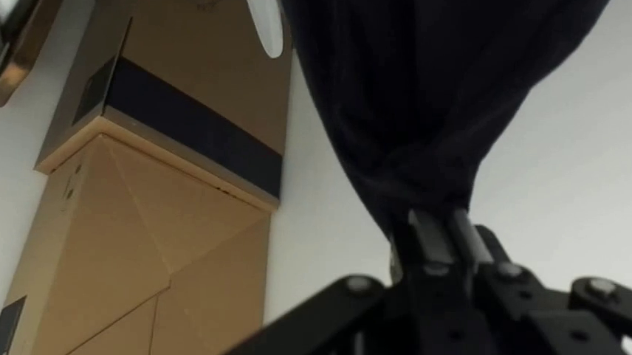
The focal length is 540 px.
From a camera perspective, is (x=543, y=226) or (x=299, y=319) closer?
(x=299, y=319)

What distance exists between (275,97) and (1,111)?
2.304 feet

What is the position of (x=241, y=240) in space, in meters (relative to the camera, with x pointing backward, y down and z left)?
(-1.377, 0.161, 0.187)

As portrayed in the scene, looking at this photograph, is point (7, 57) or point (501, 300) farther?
point (7, 57)

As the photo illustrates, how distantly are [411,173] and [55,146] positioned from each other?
128.7 centimetres

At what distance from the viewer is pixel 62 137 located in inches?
50.33

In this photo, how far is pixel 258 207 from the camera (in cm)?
146.4

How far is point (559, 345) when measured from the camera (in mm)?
94

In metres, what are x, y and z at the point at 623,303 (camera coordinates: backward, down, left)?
(-0.113, 0.027, -0.066)

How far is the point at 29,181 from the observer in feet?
4.306

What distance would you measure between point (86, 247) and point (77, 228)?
0.137 feet

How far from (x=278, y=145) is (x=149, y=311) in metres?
0.626

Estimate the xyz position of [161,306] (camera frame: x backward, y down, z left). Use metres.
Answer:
(-1.142, 0.271, 0.322)

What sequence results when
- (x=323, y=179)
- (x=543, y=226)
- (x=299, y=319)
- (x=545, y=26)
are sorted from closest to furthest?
(x=299, y=319) → (x=545, y=26) → (x=543, y=226) → (x=323, y=179)

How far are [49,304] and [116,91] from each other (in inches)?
18.49

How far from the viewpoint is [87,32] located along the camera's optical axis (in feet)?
5.164

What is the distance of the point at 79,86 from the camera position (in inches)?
53.82

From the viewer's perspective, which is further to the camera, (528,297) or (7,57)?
(7,57)

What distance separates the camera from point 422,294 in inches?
4.57

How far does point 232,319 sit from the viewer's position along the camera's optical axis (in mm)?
1260

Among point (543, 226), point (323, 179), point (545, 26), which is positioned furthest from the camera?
point (323, 179)

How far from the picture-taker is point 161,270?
3.853 ft

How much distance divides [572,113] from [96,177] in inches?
38.44
